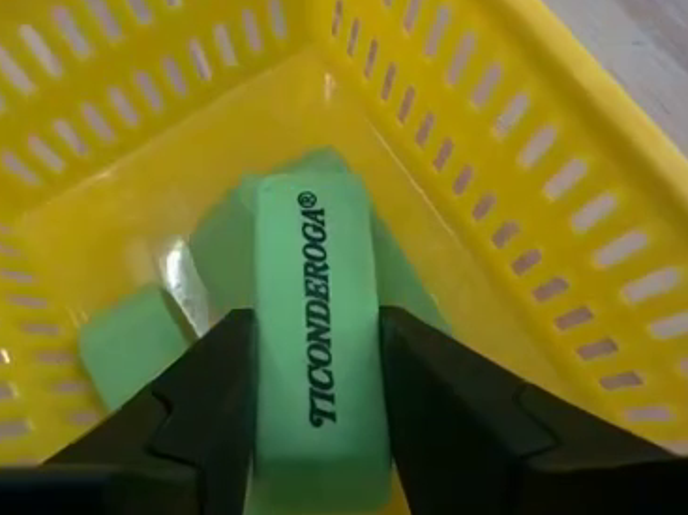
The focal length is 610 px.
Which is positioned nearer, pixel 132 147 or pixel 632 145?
pixel 632 145

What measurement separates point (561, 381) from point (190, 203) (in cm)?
9.8

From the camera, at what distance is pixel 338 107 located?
16.6 cm

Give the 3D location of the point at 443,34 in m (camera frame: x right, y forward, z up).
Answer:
(0.019, 0.124, 0.045)

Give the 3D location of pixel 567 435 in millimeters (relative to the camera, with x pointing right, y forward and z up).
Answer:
(22, 66, -18)

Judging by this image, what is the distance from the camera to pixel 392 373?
0.10 metres

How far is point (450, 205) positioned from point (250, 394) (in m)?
0.08

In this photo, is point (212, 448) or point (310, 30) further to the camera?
point (310, 30)

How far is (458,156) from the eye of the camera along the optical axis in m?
0.14

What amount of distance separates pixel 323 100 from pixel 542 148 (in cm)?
7.0

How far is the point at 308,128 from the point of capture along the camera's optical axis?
165mm

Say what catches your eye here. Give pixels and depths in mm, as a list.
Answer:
- light-green block [315, 364]: 97 mm

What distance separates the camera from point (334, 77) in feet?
0.55

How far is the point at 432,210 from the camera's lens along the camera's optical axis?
154mm

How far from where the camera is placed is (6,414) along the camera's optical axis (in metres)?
0.10

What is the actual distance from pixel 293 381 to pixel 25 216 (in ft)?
0.33

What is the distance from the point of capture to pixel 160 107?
15.4cm
